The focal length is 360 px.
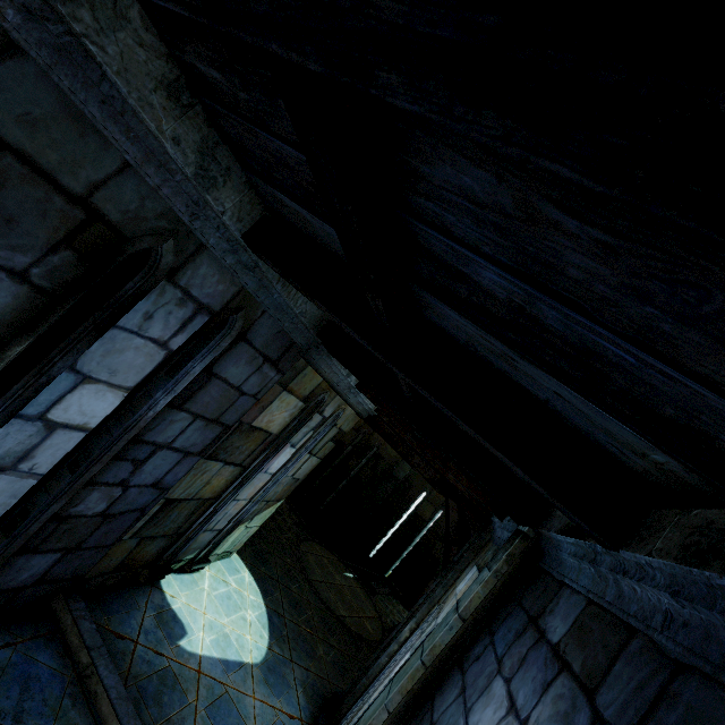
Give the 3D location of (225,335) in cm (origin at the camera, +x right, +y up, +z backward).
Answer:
(-129, 25, -341)

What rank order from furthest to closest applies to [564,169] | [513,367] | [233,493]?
1. [233,493]
2. [513,367]
3. [564,169]

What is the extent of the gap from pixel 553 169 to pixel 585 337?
85 cm

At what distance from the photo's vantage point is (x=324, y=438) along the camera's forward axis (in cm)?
697

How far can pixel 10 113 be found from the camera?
1.63 metres

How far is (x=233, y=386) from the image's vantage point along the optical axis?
3.97 meters

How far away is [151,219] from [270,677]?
6580mm

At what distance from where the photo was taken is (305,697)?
578cm

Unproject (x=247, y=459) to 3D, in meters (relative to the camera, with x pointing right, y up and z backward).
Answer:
(-1.67, -1.41, -5.27)

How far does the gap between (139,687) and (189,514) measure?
1796mm

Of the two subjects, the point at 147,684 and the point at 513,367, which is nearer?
the point at 513,367

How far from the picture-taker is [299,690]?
5805mm

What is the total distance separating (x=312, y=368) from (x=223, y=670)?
14.2 ft

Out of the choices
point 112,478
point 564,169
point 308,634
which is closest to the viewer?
point 564,169

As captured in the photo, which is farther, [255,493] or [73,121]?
[255,493]

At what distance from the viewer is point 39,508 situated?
3.12m

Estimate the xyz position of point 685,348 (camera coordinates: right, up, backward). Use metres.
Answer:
(0.77, 0.03, -0.86)

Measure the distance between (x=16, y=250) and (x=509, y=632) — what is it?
146 inches

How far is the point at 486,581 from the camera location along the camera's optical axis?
307cm

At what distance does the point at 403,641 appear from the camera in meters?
5.79

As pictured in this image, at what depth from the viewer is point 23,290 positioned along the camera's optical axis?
2070 mm

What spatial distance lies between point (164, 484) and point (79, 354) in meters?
2.21

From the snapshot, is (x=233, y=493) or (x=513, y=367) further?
(x=233, y=493)
